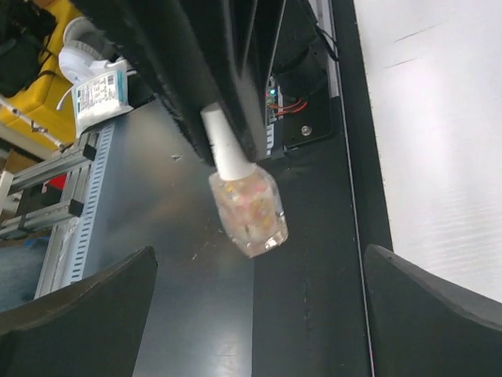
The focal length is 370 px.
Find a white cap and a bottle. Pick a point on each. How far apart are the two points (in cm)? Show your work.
White cap: pixel (234, 166), depth ≈ 15.1 cm
Bottle: pixel (244, 190), depth ≈ 15.2 cm
Difference across the image ≈ 1.0 cm
Depth difference = 15.2 - 15.1 = 0.1 cm
Total distance = √(difference across the image² + depth difference²) = √(1.0² + 0.1²) = 1.0 cm
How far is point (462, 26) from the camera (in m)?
0.444
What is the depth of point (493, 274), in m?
0.329
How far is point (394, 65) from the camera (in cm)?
47.1
